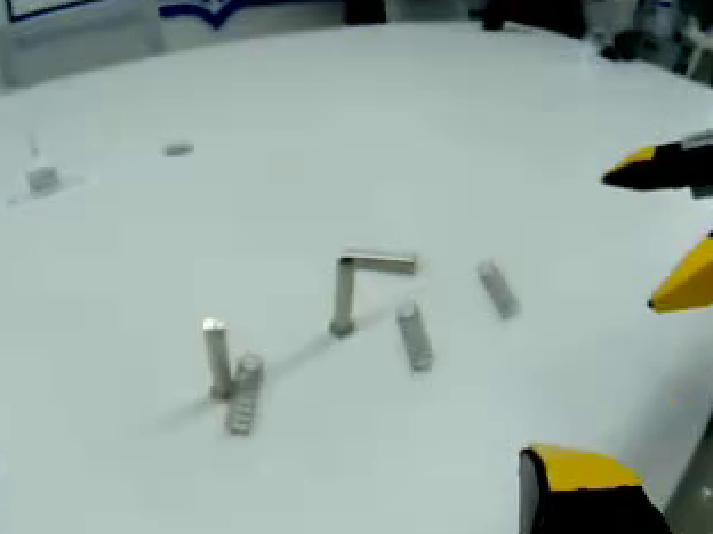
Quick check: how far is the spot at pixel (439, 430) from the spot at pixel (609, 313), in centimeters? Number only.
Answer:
19.0
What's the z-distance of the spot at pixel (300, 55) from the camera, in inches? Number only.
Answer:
38.5
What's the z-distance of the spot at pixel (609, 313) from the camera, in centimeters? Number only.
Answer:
36.1
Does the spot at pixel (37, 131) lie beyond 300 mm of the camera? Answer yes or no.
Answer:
Yes.
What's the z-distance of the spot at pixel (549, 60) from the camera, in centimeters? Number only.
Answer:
114.4
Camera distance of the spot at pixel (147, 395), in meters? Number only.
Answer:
0.270
